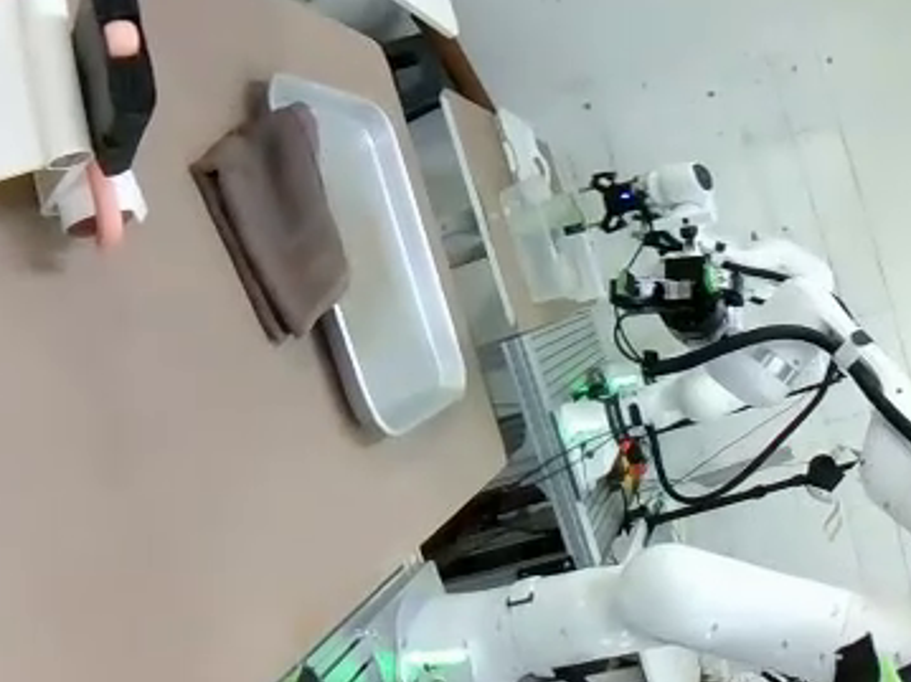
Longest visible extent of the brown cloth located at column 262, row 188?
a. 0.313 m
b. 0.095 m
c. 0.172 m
c. 0.172 m
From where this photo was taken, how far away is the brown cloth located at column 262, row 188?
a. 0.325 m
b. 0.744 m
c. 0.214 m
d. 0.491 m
b. 0.744 m
